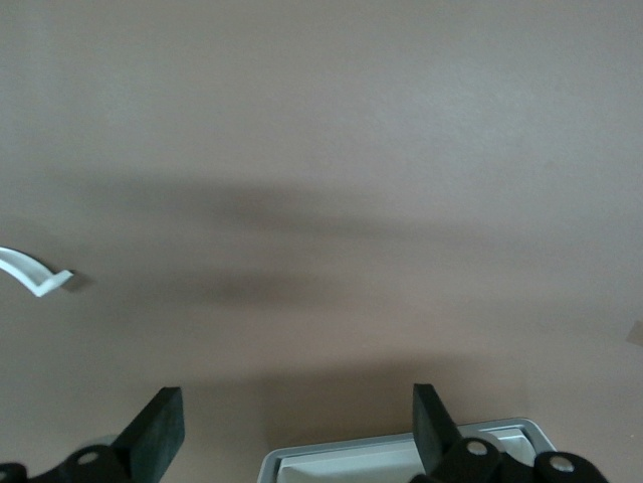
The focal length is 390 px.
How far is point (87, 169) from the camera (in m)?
0.360
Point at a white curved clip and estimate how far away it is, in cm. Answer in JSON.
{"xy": [30, 272], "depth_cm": 37.0}
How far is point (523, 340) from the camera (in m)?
0.386
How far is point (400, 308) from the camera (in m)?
0.383
